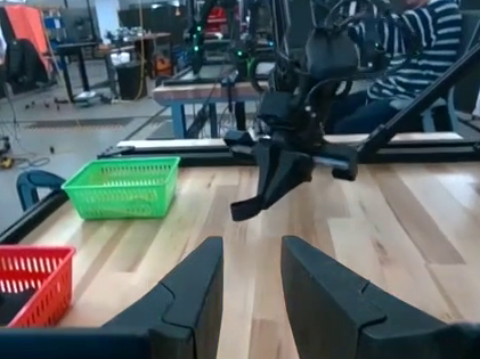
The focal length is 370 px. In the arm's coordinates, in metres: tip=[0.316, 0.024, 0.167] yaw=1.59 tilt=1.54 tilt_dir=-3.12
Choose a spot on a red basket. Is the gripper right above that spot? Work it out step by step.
Red basket: at (23, 268)
Spot straight below the gripper: below the picture
Offset right in the picture ≈ -0.224 m
Offset up in the picture ≈ 0.218 m
Picture right, in the arm's axes = (cos(yaw), sin(yaw)) = (cos(1.59), sin(1.59)) = (-0.019, 1.000)
Picture up, in the arm's axes = (-sin(yaw), cos(yaw)) = (-1.000, -0.019)
Move = offset right × picture right + offset up × picture up = -0.224 × (-0.019, 1.000) + 0.218 × (-1.000, -0.019) = (-0.214, -0.228) m
New position = tip + move = (0.316, 0.024) + (-0.214, -0.228) = (0.102, -0.204) m
Length of the move = √((-0.214)² + (-0.228)²) = 0.313 m
Lined up (within 0.02 m)? 0.313 ≥ 0.02, so no
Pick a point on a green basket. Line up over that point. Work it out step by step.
Green basket: at (97, 192)
Spot straight below the gripper: below the picture
Offset right in the picture ≈ -0.194 m
Offset up in the picture ≈ 0.373 m
Picture right, in the arm's axes = (cos(yaw), sin(yaw)) = (cos(1.59), sin(1.59)) = (-0.019, 1.000)
Picture up, in the arm's axes = (-sin(yaw), cos(yaw)) = (-1.000, -0.019)
Move = offset right × picture right + offset up × picture up = -0.194 × (-0.019, 1.000) + 0.373 × (-1.000, -0.019) = (-0.369, -0.201) m
New position = tip + move = (0.316, 0.024) + (-0.369, -0.201) = (-0.053, -0.177) m
Length of the move = √((-0.369)² + (-0.201)²) = 0.420 m
Lined up to begin with (within 0.02 m)? 0.420 ≥ 0.02, so no
